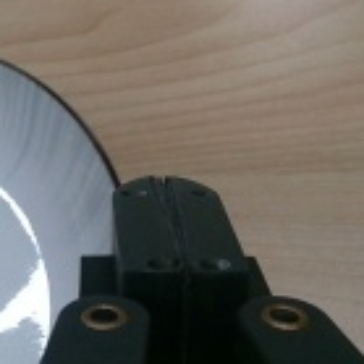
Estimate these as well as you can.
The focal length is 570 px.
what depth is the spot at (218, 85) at About 8.3 inches.
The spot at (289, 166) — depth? About 7.4 inches.
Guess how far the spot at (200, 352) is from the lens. About 3.1 inches.
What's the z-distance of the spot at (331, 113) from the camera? About 7.8 inches.
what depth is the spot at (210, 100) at About 8.1 inches.
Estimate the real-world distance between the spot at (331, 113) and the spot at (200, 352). About 5.4 inches.
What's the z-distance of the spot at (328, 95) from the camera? About 8.0 inches.
